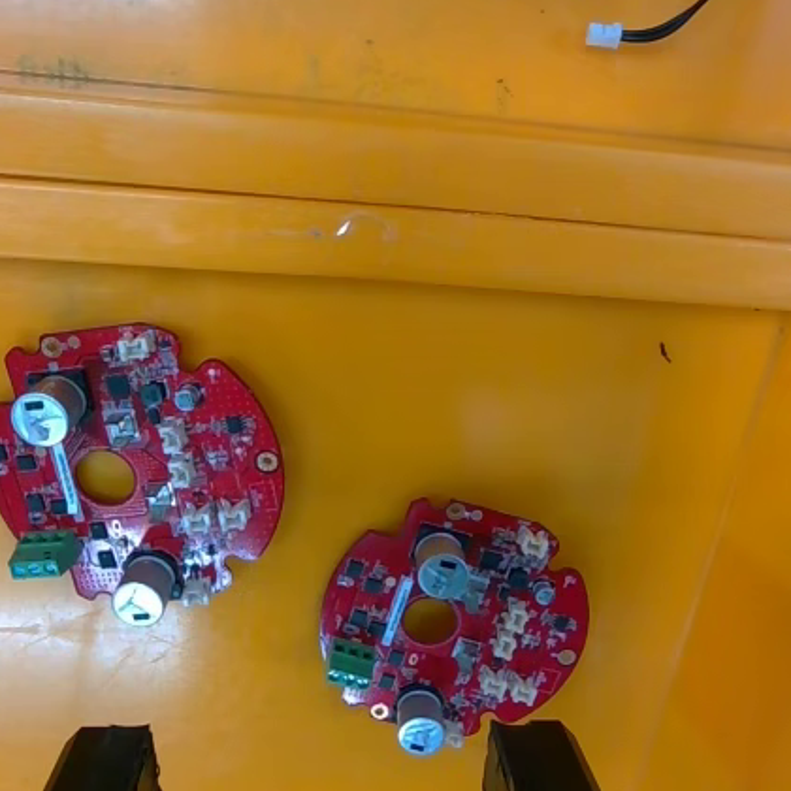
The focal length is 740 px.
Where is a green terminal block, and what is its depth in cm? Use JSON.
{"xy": [34, 556], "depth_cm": 22.1}
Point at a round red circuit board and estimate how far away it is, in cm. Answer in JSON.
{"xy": [515, 631], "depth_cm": 25.0}
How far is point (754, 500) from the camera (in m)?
0.249
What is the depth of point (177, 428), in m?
0.214
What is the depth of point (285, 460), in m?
0.237
